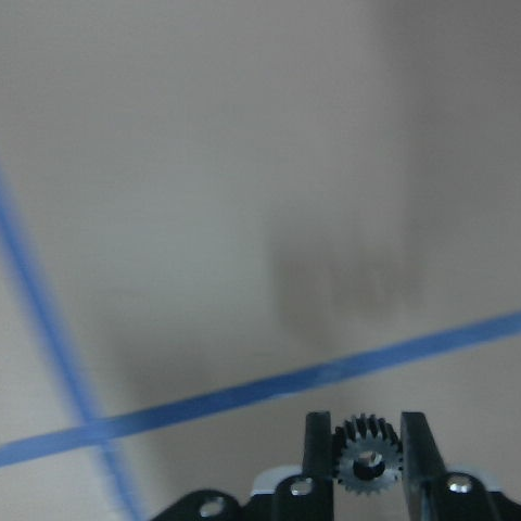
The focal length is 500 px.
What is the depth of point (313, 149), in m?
0.201
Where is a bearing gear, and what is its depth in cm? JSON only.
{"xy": [368, 455], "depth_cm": 13.9}
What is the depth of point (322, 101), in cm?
19.8
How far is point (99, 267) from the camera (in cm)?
20.4
